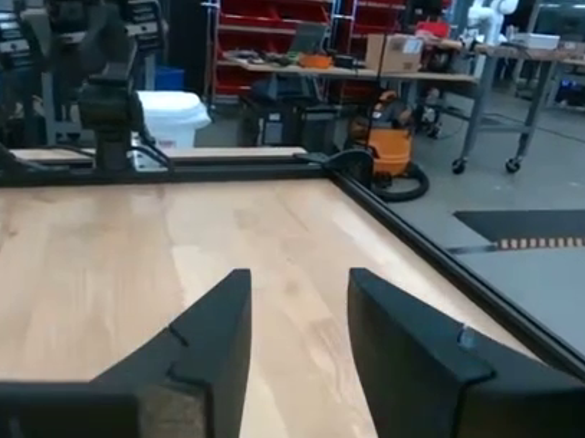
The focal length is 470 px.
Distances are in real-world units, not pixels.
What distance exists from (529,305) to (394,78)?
1835mm

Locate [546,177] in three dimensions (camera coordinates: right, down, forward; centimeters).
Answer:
(199.2, -33.2, 384.3)

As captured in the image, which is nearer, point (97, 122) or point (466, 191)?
point (97, 122)

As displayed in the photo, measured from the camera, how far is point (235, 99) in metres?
4.011

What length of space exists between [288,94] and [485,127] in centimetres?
152.7

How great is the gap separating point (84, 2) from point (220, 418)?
1.717 ft

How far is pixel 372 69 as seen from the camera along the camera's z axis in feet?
10.201

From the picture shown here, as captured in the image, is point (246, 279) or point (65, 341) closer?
point (246, 279)

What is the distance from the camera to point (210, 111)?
389.4cm

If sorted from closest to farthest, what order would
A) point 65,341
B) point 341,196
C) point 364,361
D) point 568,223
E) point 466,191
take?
point 364,361, point 65,341, point 341,196, point 568,223, point 466,191

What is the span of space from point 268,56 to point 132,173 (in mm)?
2849

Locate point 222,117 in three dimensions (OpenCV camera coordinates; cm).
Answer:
(-62.3, -89.4, 403.6)

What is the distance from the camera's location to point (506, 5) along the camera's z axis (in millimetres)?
3157

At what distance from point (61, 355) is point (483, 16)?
11.703 ft

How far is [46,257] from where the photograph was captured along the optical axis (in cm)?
48.6

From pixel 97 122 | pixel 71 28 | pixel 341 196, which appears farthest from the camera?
pixel 341 196

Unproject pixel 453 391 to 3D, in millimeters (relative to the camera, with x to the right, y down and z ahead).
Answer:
(21, 23, 64)

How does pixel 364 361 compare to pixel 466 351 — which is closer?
pixel 466 351

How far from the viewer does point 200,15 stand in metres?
3.889

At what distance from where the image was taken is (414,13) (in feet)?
14.349

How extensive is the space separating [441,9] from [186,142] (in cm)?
309.4

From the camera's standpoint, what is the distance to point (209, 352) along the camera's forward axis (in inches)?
2.59

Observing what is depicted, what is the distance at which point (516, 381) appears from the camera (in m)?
0.062
